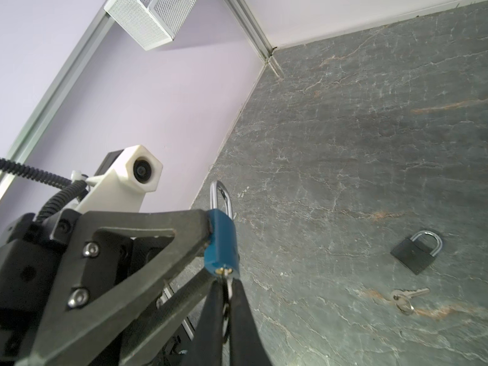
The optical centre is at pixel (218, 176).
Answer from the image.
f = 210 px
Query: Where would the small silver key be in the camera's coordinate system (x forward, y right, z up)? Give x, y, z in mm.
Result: (90, 1, -45)
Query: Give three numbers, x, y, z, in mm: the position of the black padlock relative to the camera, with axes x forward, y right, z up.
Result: (253, 233, -92)
